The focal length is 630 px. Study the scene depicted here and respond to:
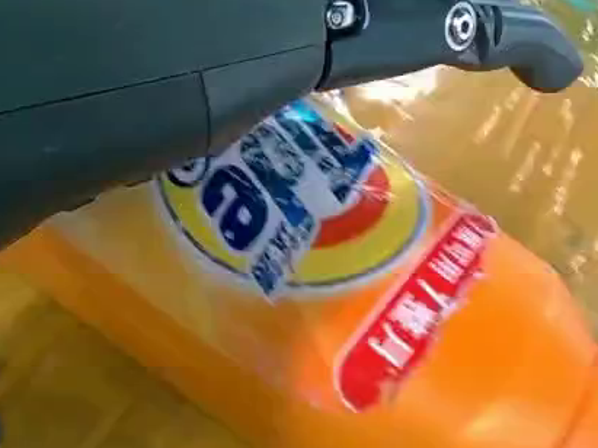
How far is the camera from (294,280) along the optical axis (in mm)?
131

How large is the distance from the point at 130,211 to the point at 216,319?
0.03 metres

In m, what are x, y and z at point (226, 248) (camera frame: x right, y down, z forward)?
(-0.014, 0.005, 0.134)

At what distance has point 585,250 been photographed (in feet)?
0.72

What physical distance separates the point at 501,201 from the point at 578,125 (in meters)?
0.08

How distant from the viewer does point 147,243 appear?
138 mm

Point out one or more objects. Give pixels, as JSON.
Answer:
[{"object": "bottle", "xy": [416, 360]}]

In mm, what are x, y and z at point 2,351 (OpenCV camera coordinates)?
(-69, 30, 160)

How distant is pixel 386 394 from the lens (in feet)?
0.40

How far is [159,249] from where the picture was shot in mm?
137

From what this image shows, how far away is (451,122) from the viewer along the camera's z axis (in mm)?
251

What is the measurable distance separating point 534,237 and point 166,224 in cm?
14.0

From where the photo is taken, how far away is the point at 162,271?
5.39 inches

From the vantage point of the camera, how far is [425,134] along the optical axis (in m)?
0.24
